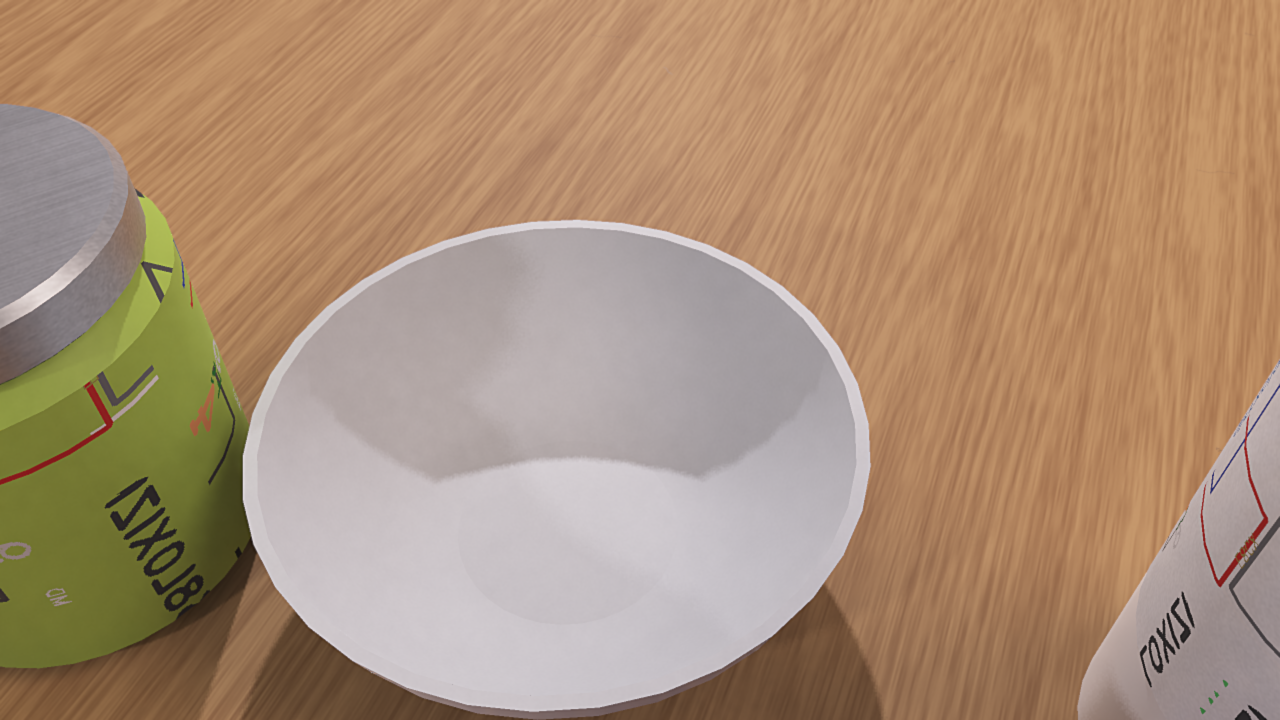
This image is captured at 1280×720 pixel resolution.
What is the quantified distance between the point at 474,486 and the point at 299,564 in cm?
6.1

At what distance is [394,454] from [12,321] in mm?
106

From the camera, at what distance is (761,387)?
282 millimetres

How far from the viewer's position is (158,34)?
0.45 m

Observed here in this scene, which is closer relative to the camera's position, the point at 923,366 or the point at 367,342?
the point at 367,342

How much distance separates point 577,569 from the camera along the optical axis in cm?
26.9

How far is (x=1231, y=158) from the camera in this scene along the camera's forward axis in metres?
0.39

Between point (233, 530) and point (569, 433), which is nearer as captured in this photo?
point (233, 530)

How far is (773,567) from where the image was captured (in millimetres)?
251

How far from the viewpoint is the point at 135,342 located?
214 mm

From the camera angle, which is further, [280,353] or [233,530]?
[280,353]

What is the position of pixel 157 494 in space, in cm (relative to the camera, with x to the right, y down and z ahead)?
(-10.3, 2.9, 23.4)

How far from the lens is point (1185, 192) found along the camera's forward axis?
1.236ft

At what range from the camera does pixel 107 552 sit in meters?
0.23

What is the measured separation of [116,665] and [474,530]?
88 millimetres

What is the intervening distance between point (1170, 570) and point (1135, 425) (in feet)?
0.36

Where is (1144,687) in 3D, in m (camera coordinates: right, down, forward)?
(0.098, 0.063, 0.212)

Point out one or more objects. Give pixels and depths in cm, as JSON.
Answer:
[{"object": "bowl", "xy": [556, 468], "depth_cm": 29.0}]
